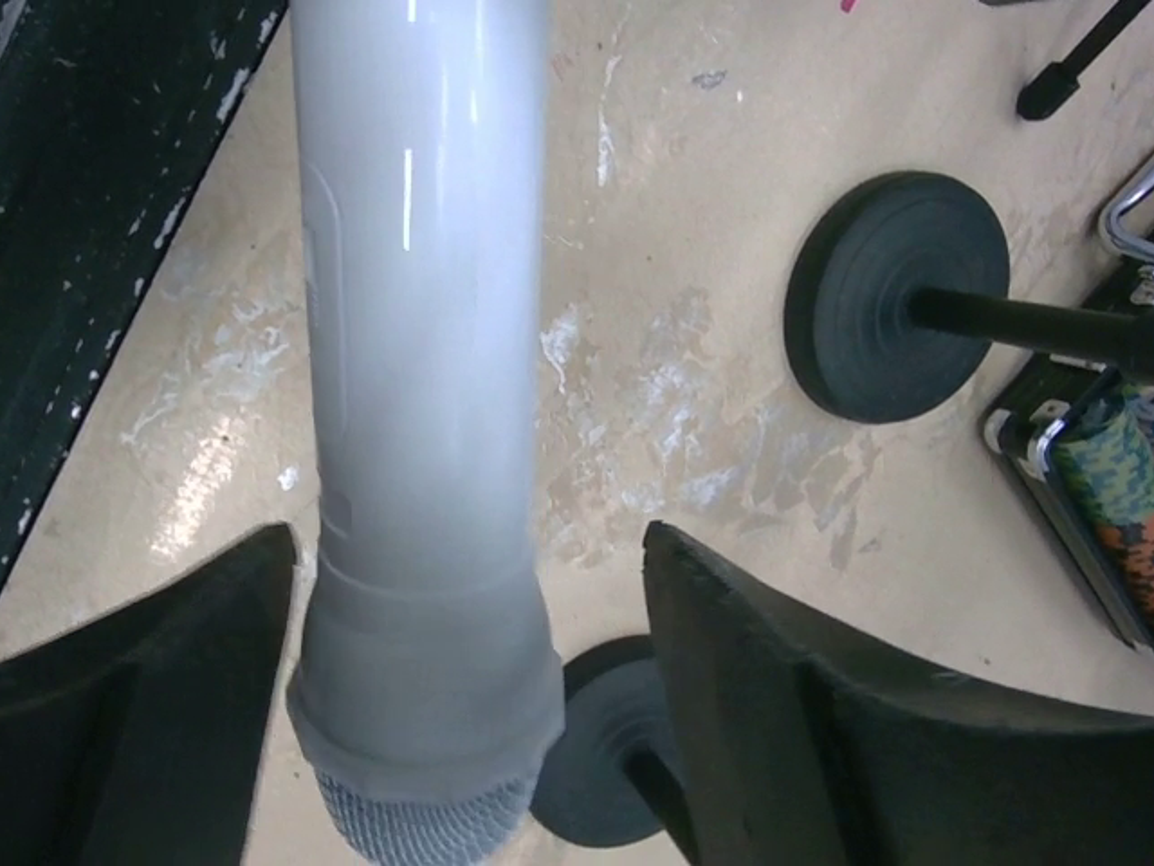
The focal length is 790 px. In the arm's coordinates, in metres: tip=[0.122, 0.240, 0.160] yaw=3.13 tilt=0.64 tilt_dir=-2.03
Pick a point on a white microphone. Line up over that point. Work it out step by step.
White microphone: pixel (424, 684)
Spot straight below the gripper: (464, 582)
Gap right in the image ≈ -0.016 m
Gap up in the image ≈ -0.001 m
Image right, in the arm's axes = (cos(yaw), sin(yaw)) = (cos(3.13), sin(3.13)) = (-1.000, 0.012)
Image up, in the arm's axes = (-sin(yaw), cos(yaw)) = (-0.012, -1.000)
Move = gap right * image right + gap up * image up = -0.016 * (-1.000, 0.012) + (-0.001) * (-0.012, -1.000) = (0.016, 0.001) m
New position = tip + move = (0.122, 0.240) + (0.016, 0.001) = (0.138, 0.241) m
Length of the move = sqrt(0.016^2 + 0.001^2) = 0.016 m
Lined up before moving (within 0.02 m)? 0.016 < 0.02, so yes
